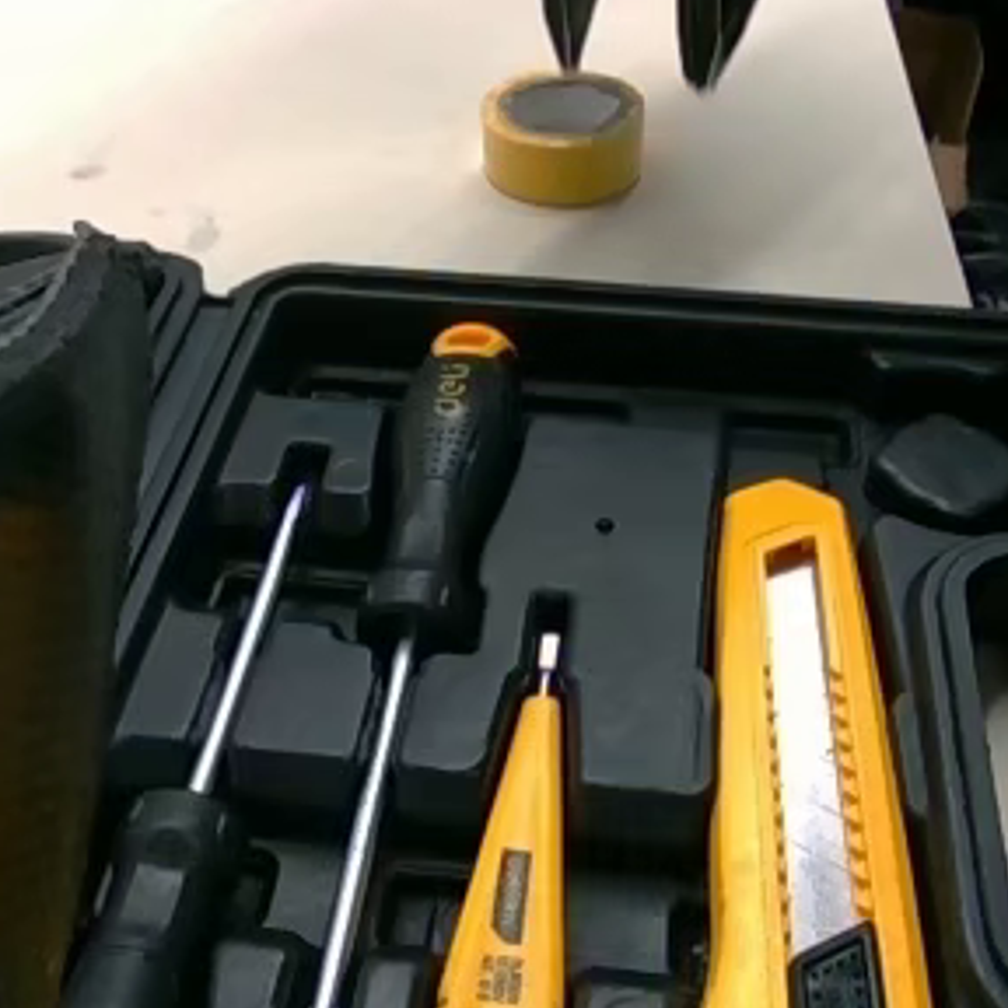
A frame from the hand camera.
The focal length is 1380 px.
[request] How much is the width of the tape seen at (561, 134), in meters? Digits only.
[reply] 0.042
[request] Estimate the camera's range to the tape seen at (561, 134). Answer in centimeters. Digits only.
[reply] 37.4
